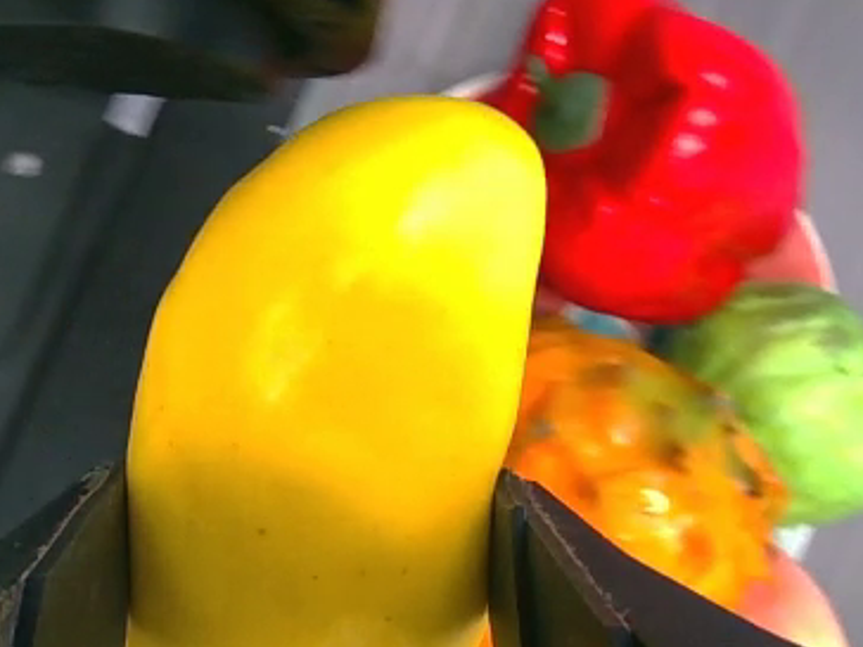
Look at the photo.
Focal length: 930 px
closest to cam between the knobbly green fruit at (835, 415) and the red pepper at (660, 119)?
the red pepper
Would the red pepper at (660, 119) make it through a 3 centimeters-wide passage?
no
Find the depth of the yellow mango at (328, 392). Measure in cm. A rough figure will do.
12 centimeters
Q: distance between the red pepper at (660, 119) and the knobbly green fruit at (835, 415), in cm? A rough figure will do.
10 centimeters
